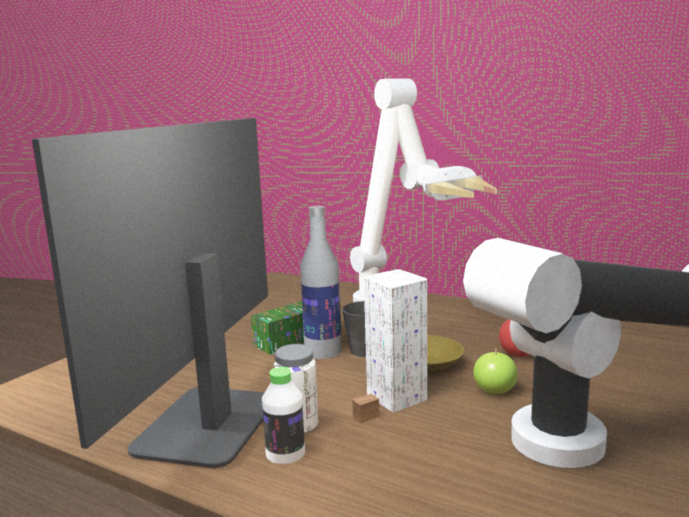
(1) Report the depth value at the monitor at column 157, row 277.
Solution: Roughly 82.3 centimeters from the viewpoint.
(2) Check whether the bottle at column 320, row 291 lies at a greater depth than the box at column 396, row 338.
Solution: Yep
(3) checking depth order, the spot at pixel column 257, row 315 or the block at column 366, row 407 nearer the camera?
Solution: The block at column 366, row 407 sits closer.
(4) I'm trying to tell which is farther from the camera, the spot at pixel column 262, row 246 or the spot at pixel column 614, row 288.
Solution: The spot at pixel column 262, row 246, it's more distant.
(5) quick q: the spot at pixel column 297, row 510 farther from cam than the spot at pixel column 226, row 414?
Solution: Nope
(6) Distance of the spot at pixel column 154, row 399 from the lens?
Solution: It's about 108.3 centimeters away.
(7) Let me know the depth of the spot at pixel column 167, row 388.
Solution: I'd estimate 112.4 centimeters.
